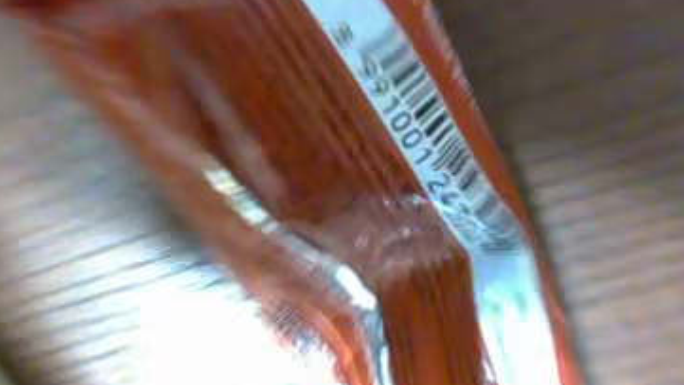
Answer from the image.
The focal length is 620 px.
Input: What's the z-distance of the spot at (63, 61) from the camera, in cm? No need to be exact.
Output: 9 centimetres
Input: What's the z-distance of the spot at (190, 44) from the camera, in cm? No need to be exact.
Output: 9 centimetres
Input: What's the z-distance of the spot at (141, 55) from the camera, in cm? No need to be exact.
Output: 9 centimetres
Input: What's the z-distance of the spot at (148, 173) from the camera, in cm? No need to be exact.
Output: 10 centimetres
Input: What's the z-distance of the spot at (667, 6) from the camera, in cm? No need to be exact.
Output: 9 centimetres
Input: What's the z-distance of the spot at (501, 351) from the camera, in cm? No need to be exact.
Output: 11 centimetres
